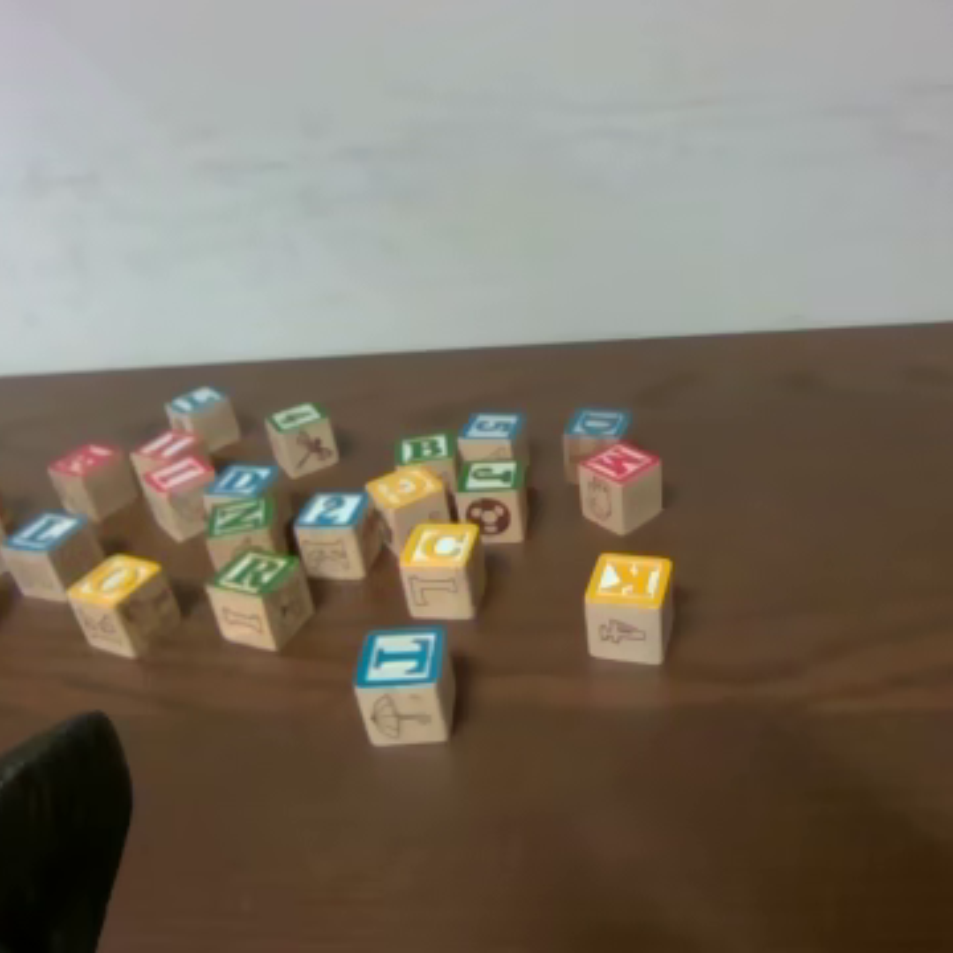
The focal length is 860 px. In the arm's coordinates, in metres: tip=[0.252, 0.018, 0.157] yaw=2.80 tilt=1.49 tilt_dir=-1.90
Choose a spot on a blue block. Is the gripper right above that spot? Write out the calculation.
Blue block: pixel (403, 671)
Where the gripper would land: below the picture
Gap right in the picture ≈ -0.067 m
Gap up in the picture ≈ 0.167 m
Picture right, in the arm's axes = (cos(yaw), sin(yaw)) = (cos(2.80), sin(2.80)) = (-0.942, 0.335)
Picture up, in the arm's axes = (-sin(yaw), cos(yaw)) = (-0.335, -0.942)
Move = gap right × picture right + gap up × picture up = -0.067 × (-0.942, 0.335) + 0.167 × (-0.335, -0.942) = (0.007, -0.180) m
Goal = tip + move = (0.252, 0.018) + (0.007, -0.180) = (0.259, -0.162) m
Length of the move = √(0.007² + (-0.180)²) = 0.180 m
Lined up (within 0.02 m)? 0.180 ≥ 0.02, so no
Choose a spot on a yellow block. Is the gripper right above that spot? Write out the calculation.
Yellow block: pixel (628, 607)
Where the gripper would land: below the picture
Gap right in the picture ≈ 0.015 m
Gap up in the picture ≈ 0.196 m
Picture right, in the arm's axes = (cos(yaw), sin(yaw)) = (cos(2.80), sin(2.80)) = (-0.942, 0.335)
Picture up, in the arm's axes = (-sin(yaw), cos(yaw)) = (-0.335, -0.942)
Move = gap right × picture right + gap up × picture up = 0.015 × (-0.942, 0.335) + 0.196 × (-0.335, -0.942) = (-0.080, -0.180) m
Goal = tip + move = (0.252, 0.018) + (-0.080, -0.180) = (0.172, -0.162) m
Length of the move = √((-0.080)² + (-0.180)²) = 0.197 m
Lined up (within 0.02 m)? 0.197 ≥ 0.02, so no
